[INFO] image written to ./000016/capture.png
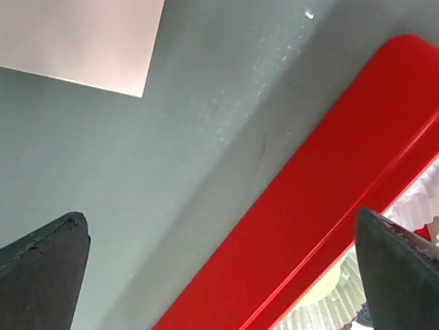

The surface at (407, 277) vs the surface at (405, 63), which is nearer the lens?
The surface at (407, 277)

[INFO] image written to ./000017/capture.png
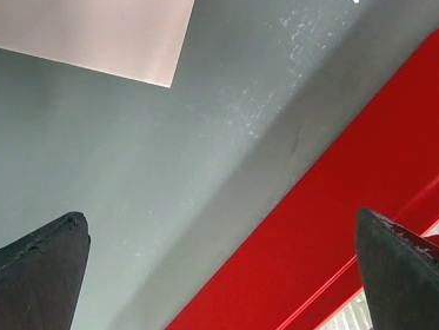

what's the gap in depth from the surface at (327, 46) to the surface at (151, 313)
About 7 cm

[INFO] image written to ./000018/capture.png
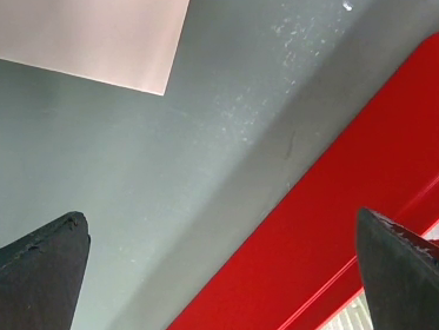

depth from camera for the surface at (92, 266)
About 22 cm

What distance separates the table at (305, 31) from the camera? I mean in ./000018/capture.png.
About 17 cm

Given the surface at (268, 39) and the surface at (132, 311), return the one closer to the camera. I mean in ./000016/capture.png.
The surface at (268, 39)

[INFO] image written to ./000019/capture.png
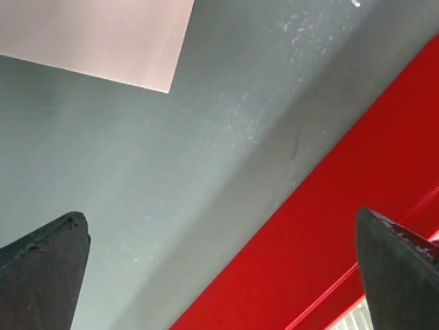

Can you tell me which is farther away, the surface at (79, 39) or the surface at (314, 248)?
The surface at (314, 248)

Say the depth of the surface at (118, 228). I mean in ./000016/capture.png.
About 23 cm

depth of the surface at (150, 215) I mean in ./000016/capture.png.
About 22 cm

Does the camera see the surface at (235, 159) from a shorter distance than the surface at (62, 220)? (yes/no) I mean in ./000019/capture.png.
No

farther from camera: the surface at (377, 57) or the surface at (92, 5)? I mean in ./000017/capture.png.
The surface at (377, 57)

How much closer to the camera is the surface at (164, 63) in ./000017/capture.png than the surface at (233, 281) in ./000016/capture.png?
5 cm

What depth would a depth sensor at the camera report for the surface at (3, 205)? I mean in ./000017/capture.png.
About 20 cm

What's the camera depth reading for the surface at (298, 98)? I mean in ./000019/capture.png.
About 18 cm

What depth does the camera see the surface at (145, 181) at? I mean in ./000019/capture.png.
About 20 cm

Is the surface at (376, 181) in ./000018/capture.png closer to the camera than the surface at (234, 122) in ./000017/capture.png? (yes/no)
Yes

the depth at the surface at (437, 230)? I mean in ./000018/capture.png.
About 20 cm

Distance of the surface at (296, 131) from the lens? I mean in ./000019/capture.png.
About 19 cm

